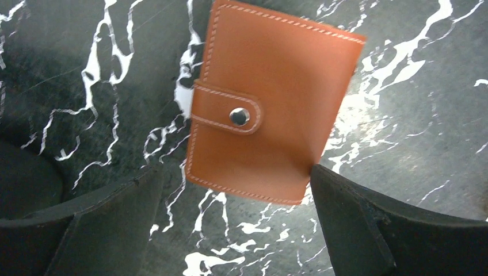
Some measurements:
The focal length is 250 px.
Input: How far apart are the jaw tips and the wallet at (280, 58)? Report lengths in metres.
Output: around 0.068 m
